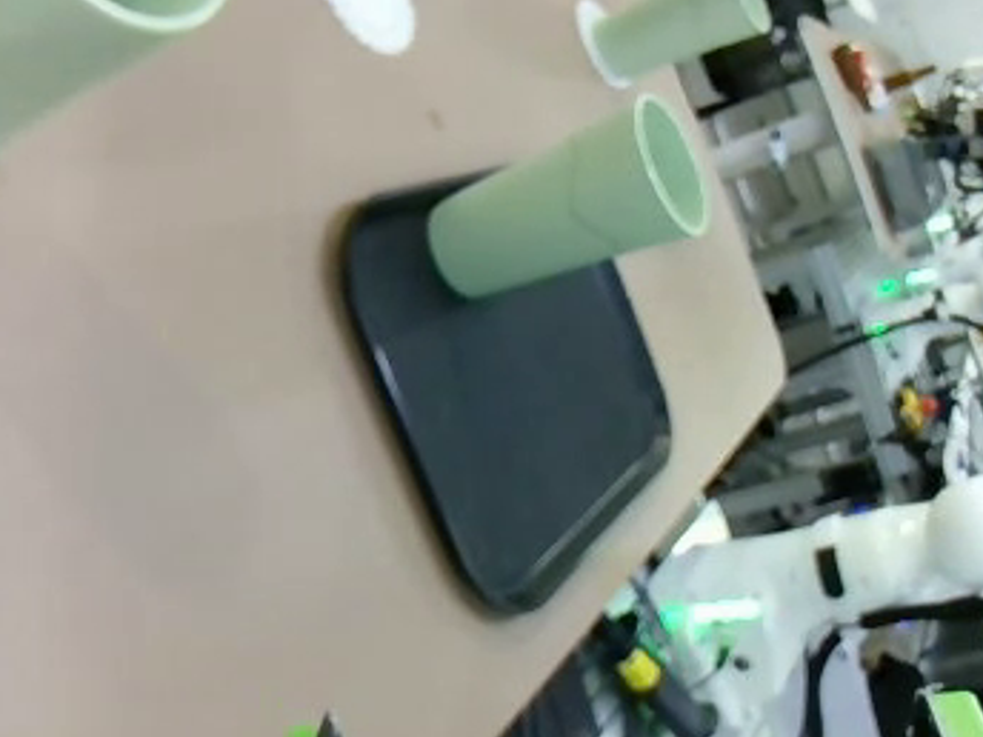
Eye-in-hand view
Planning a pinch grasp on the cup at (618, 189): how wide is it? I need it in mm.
71mm
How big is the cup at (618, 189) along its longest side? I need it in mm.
175mm
